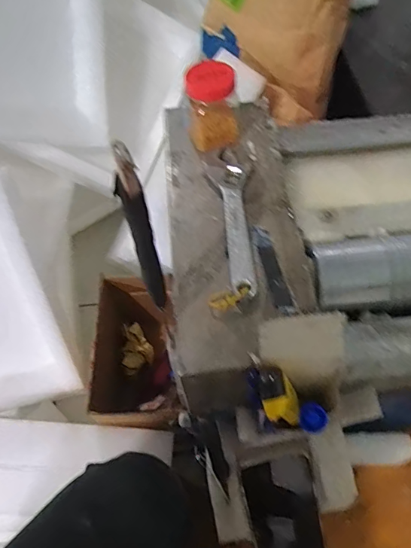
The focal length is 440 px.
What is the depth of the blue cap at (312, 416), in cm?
33.6
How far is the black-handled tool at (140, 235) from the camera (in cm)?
29.1
